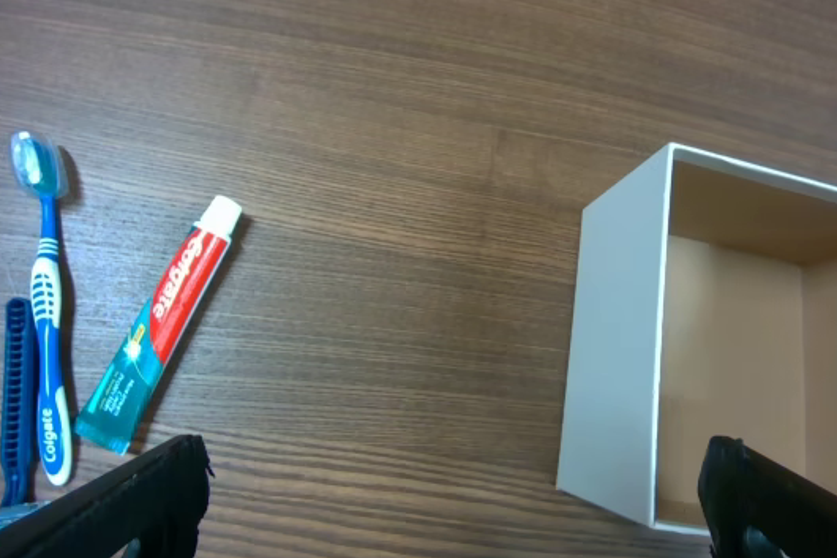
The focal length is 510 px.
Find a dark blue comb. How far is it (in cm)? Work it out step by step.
Location: (16, 395)
Edges: (17, 503), (21, 298)
Size in pixels = √((21 - 17)² + (503 - 298)²) = 205 px
Physical size ≈ 10.3 cm
Distance from the camera = focal length × physical size / size in pixels = 510 × 10.3 / 205 = 25.6 cm
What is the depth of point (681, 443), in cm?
33.4
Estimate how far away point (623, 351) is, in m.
0.26
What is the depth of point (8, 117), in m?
0.30
